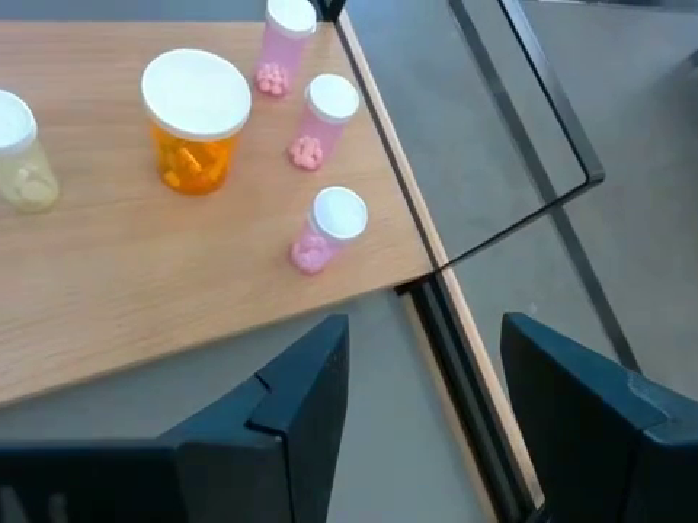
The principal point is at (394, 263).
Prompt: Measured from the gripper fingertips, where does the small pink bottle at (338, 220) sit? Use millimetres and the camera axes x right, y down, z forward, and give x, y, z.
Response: (-33, -36, 109)

